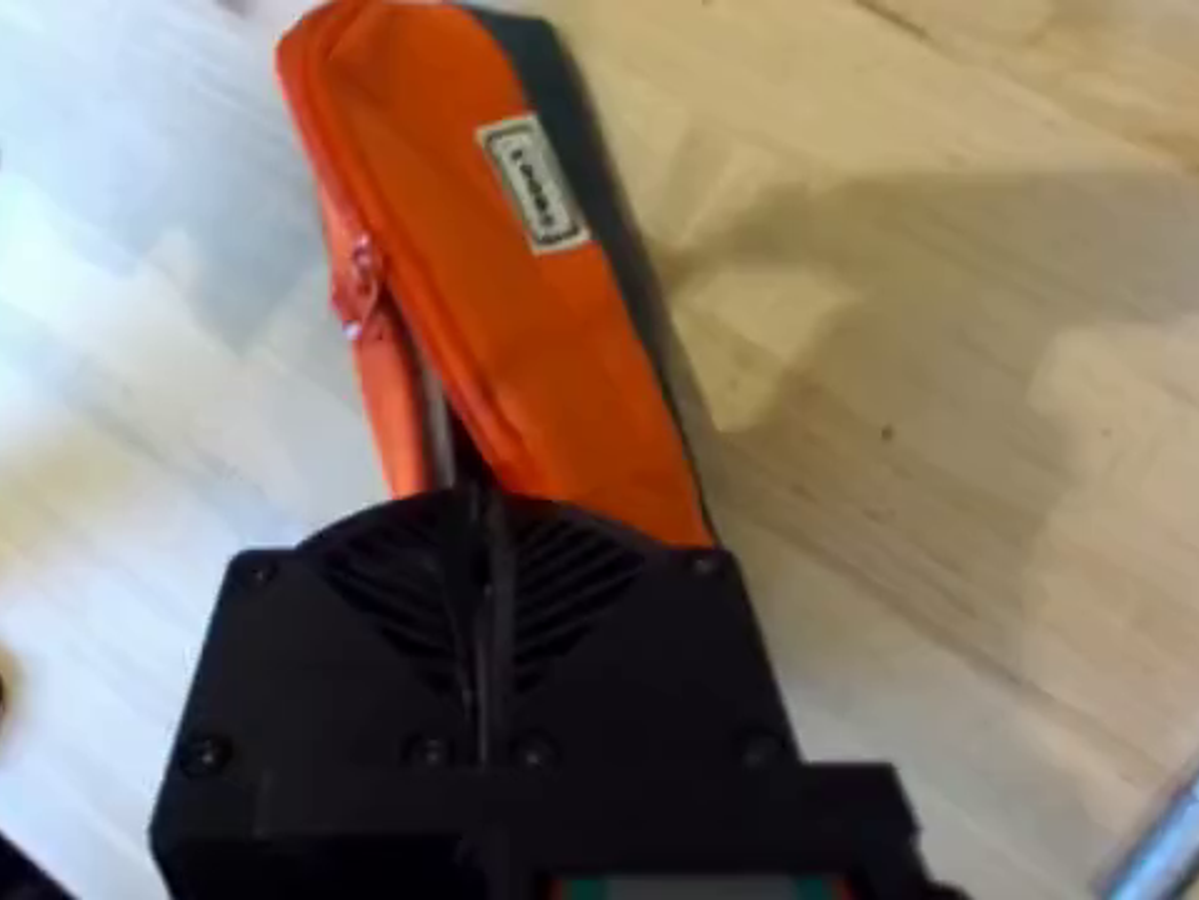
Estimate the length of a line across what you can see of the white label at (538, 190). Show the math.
Actual size: about 3.7 cm
Opposite edges: (503, 120), (568, 249)
Size in pixels = sqrt((568 - 503)^2 + (249 - 120)^2) = 144 px
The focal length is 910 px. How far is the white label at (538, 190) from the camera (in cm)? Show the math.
Depth = focal length * actual size / size in pixels = 910 * 3.7 / 144 = 23.4 cm
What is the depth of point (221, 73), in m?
0.313
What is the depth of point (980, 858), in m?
0.277
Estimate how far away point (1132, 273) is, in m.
0.239
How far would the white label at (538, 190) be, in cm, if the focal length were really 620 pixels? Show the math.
Depth = focal length * actual size / size in pixels = 620 * 3.7 / 144 = 15.9 cm
